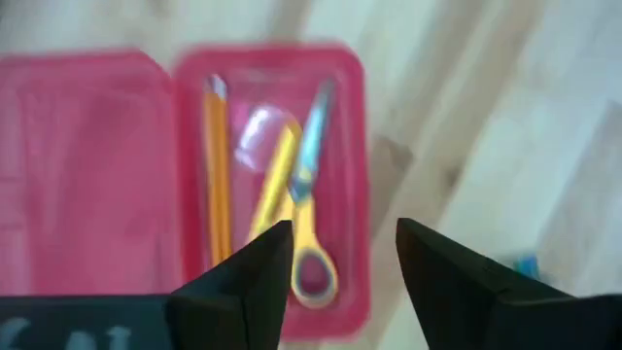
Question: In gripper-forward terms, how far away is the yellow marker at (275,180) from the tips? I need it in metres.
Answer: Around 0.142 m to go.

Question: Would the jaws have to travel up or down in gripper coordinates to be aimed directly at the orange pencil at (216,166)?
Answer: You'd move down.

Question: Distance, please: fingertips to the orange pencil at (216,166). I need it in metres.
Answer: The gap is 0.174 m.

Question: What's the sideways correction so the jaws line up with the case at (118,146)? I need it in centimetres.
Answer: My estimate is 17.0 cm left.

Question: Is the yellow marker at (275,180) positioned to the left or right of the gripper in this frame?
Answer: I'd say left.

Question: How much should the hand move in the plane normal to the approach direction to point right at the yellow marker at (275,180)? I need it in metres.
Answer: The gripper should go 0.042 m left and 0.033 m down.

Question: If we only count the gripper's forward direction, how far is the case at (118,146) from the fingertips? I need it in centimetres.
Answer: 15.1 cm forward.

